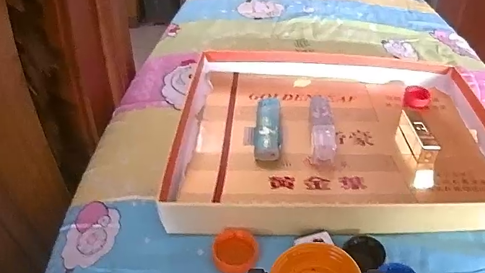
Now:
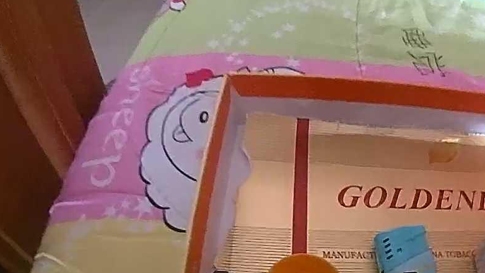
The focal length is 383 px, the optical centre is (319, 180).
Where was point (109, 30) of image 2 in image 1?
hidden
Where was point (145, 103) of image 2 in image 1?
[161, 72]
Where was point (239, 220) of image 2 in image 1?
[206, 104]
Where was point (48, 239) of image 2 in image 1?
[115, 118]
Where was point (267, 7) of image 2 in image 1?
[222, 33]
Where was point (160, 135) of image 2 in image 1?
[170, 82]
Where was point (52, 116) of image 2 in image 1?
[116, 73]
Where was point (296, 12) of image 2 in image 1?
[238, 35]
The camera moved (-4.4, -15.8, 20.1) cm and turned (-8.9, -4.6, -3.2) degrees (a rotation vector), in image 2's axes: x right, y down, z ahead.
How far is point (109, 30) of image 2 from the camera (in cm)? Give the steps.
Same point in image 1: hidden, so can't triangulate
Estimated depth ≈ 116.0 cm
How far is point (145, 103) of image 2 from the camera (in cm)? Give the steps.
Same point in image 1: (161, 72)
Lens distortion: too large to triangulate
Estimated depth ≈ 20.6 cm
